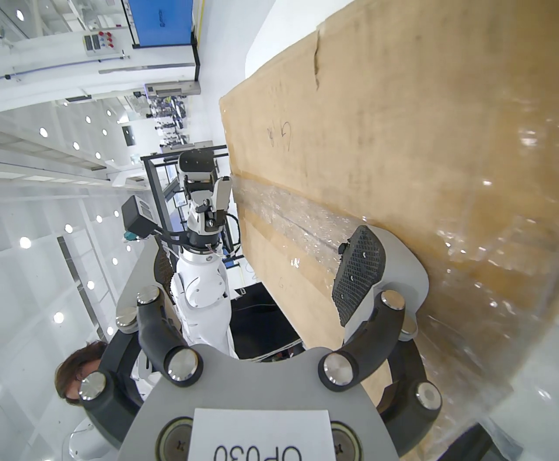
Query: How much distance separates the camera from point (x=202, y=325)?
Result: 44 centimeters
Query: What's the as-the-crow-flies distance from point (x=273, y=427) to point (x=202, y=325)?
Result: 44 centimeters
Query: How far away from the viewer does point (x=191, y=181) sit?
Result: 34 centimeters
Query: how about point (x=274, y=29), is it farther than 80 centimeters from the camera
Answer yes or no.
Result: no
